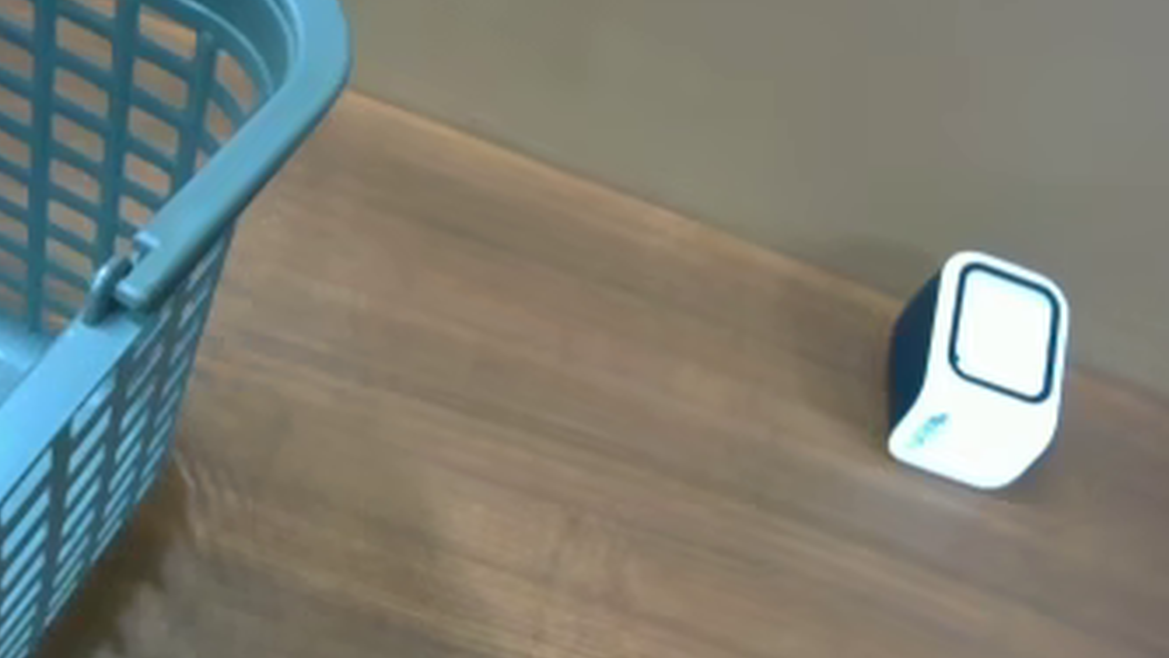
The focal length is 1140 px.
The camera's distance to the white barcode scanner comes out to 69.6 centimeters.
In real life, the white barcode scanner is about 14.6 centimeters long.
